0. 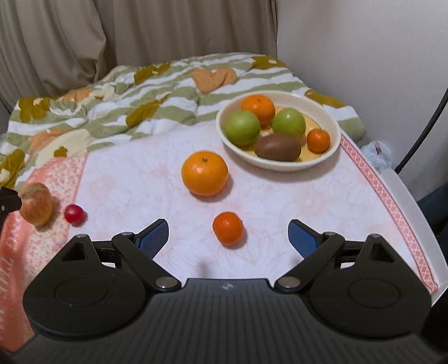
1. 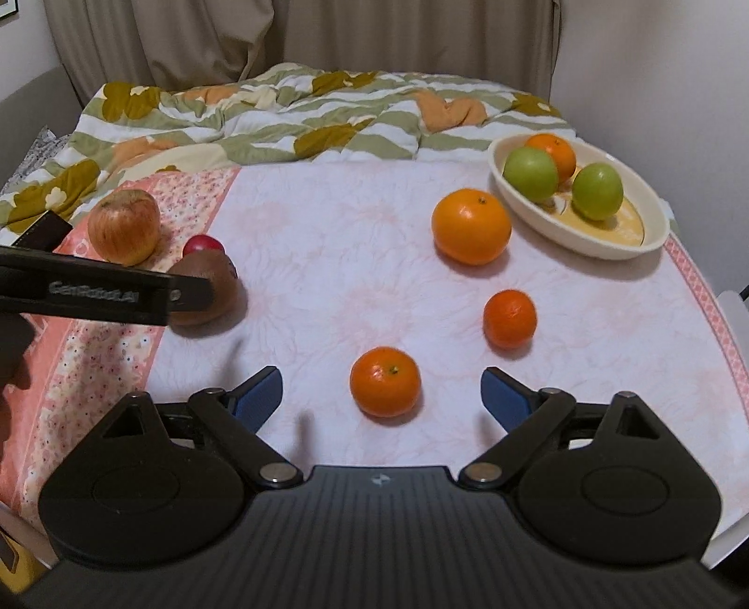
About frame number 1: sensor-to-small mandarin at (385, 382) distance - 6.6 in.
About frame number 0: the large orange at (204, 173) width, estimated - 2.2 in.
